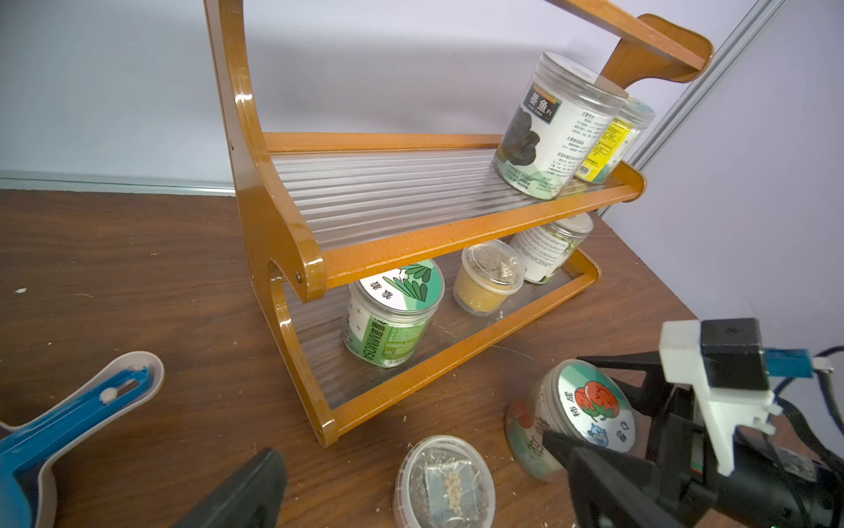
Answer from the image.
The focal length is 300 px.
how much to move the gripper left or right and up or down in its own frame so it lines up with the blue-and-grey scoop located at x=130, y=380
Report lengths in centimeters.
Move the gripper 20.7 centimeters to the left and 6.5 centimeters down.

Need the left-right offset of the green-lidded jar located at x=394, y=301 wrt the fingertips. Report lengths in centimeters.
Best guess: 2.3 centimeters to the left.

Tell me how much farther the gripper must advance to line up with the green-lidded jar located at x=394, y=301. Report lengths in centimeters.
Close to 14.5 centimeters.

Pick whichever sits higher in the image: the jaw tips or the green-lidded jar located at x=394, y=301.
The green-lidded jar located at x=394, y=301 is higher in the image.

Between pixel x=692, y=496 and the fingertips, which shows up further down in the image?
Pixel x=692, y=496 is further down in the image.

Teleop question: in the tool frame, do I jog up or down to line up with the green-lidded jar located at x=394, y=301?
In the tool frame, pointing straight at the green-lidded jar located at x=394, y=301 requires the gripper to move down.

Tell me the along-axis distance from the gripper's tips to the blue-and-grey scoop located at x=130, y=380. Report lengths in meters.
About 0.095 meters along the axis.

